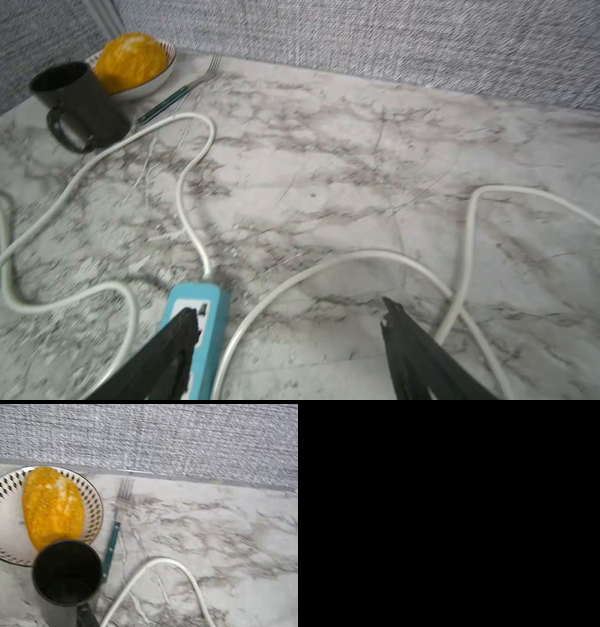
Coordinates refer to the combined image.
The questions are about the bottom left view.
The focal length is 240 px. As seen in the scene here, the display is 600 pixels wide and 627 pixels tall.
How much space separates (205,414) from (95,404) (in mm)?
215

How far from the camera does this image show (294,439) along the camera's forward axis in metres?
0.572

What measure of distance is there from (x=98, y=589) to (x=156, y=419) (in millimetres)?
360

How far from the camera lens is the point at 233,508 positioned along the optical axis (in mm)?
533

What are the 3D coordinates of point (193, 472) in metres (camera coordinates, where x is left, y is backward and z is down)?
(-0.094, -0.587, -0.091)

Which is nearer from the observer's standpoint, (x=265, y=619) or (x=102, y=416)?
(x=265, y=619)

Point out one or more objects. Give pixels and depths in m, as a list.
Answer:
- black mug [65,577]: 0.320 m

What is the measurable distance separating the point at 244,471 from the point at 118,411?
0.319 m

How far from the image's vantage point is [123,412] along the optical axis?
0.474m

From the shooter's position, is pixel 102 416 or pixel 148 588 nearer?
pixel 148 588

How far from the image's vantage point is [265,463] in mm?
601

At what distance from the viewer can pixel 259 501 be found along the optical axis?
0.569m

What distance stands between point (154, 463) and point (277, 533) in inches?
10.89

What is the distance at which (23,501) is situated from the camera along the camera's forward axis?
1.082 feet

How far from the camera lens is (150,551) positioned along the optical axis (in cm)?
41.2

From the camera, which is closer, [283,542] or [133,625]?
[133,625]

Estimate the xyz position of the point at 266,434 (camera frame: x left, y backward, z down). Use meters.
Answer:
(-0.231, -0.554, -0.154)

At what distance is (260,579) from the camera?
0.437 m
